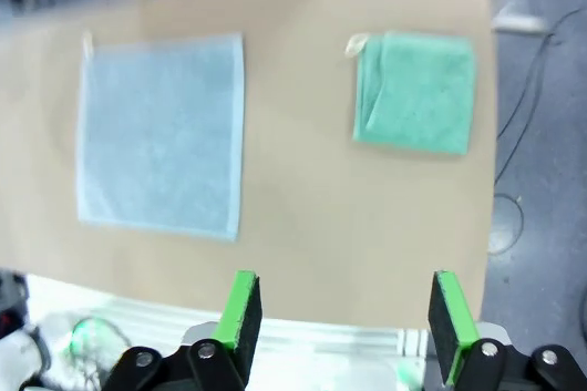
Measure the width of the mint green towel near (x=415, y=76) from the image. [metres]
0.178 m
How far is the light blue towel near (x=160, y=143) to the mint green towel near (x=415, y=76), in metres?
0.444 m
